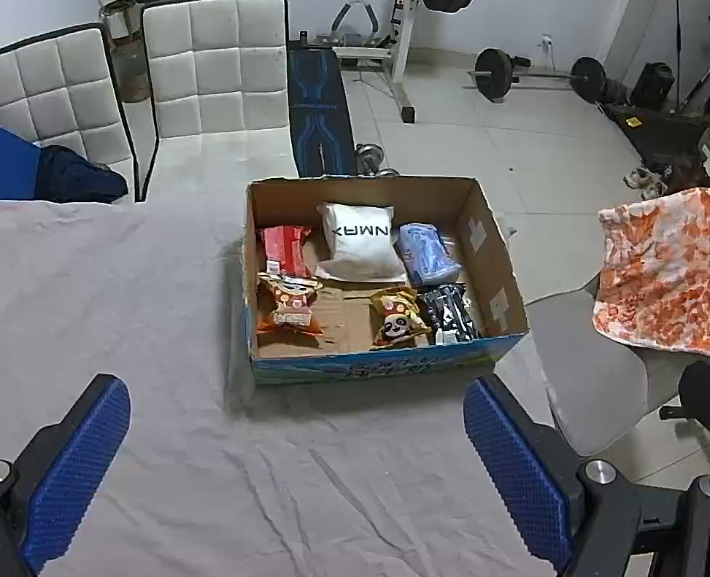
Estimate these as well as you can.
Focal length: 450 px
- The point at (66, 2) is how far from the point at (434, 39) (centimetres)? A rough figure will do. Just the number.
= 194
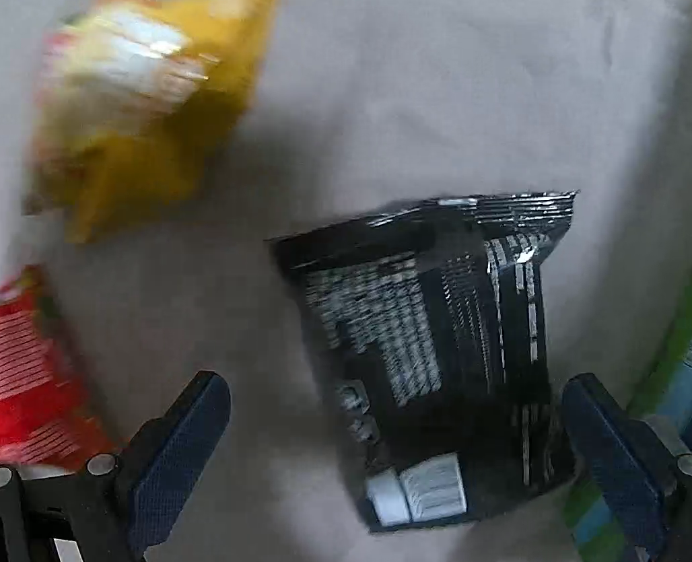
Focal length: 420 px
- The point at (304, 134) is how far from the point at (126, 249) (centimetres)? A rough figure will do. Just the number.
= 8
